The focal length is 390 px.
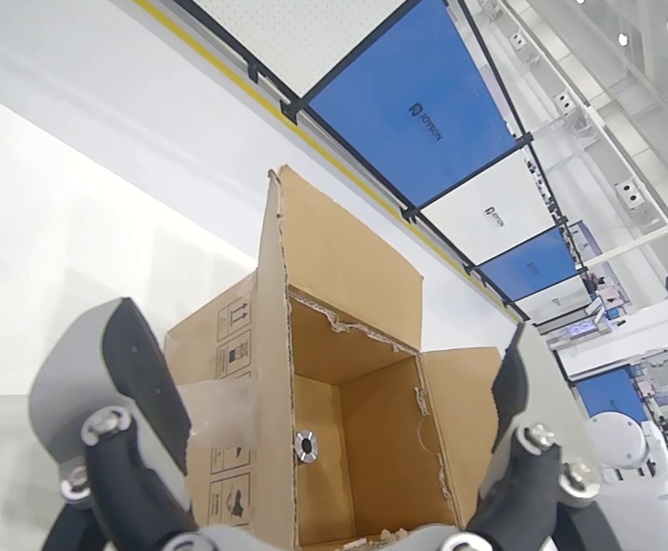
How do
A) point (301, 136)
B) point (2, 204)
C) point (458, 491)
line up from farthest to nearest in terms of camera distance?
point (301, 136)
point (458, 491)
point (2, 204)

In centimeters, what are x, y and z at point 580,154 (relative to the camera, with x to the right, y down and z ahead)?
(338.0, -167.1, 535.5)

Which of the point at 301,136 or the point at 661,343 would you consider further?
the point at 661,343

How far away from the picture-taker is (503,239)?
12.025 feet

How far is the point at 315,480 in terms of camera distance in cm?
48.7

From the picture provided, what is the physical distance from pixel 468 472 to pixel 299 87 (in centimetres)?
245.2

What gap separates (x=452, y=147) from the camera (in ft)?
9.318

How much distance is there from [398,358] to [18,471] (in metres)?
0.440

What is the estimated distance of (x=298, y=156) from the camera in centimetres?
239.5

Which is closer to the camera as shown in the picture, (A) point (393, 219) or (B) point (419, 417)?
(B) point (419, 417)

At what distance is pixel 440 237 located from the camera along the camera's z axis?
3.613 m

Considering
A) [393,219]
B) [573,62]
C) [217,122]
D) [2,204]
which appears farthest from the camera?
[573,62]

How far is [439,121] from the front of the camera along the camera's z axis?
2.667 meters

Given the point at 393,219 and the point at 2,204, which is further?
the point at 393,219

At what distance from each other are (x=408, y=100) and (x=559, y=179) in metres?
3.964

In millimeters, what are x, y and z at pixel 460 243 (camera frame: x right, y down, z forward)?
(1208, -298, 3700)

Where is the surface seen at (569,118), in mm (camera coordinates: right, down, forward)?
(3211, -2147, 5354)

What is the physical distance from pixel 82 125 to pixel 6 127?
1.095 m

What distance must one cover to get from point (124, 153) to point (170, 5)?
1.278 meters

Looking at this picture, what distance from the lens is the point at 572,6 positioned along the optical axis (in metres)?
5.870

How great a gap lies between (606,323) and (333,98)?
4.423 m

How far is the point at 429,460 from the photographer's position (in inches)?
18.54

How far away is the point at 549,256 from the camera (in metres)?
3.899
